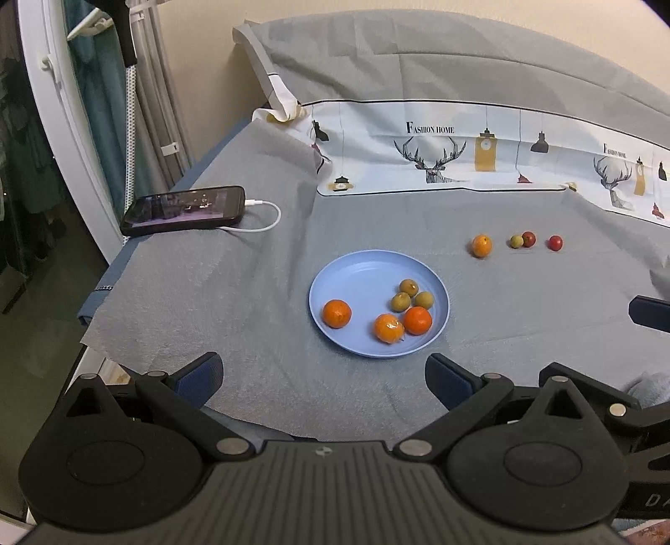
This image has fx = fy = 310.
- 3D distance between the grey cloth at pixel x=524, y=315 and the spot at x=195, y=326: 45 cm
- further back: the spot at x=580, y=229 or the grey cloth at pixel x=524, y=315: The spot at x=580, y=229
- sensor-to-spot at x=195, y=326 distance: 27 cm
